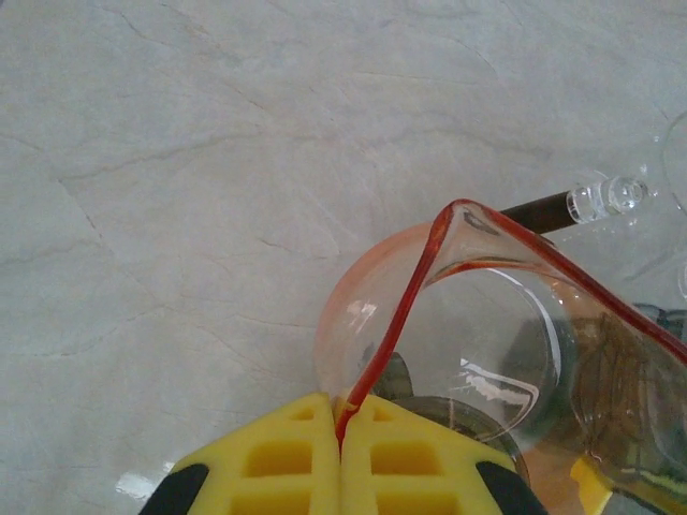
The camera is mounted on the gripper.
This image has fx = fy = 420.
Input: Along the viewing direction, how far away is the spot at (537, 81)?
Output: 0.354 m.
Input: Work out which of the spot at (472, 232) and the spot at (467, 111) is closer to the camera.
Output: The spot at (472, 232).
Input: Which object lies further away from the lens, the spot at (37, 221) or the spot at (421, 45)?
Output: The spot at (421, 45).
